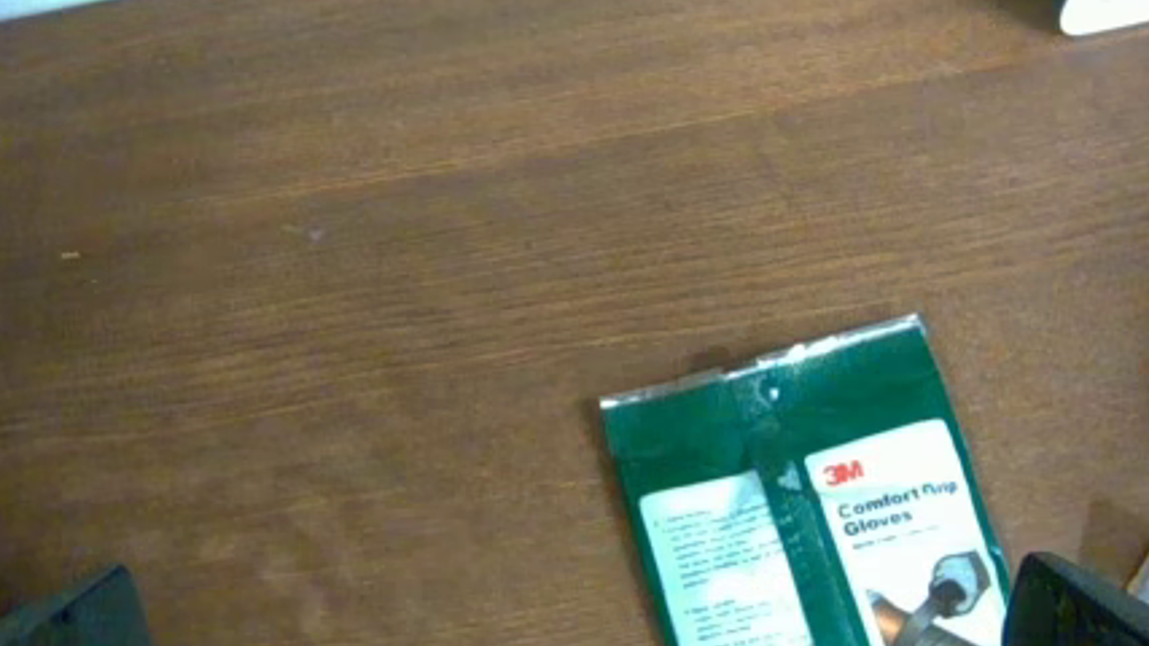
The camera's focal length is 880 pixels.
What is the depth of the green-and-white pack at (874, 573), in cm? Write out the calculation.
Actual size ≈ 13.2 cm
Endpoints: (666, 631), (993, 541)
Size in pixels = sqrt((993 - 666)^2 + (631 - 541)^2) = 339 px
Distance from the camera = focal length * actual size / size in pixels = 880 * 13.2 / 339 = 34.3 cm
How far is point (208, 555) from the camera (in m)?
0.38
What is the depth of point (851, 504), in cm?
34.7
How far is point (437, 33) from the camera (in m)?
0.46
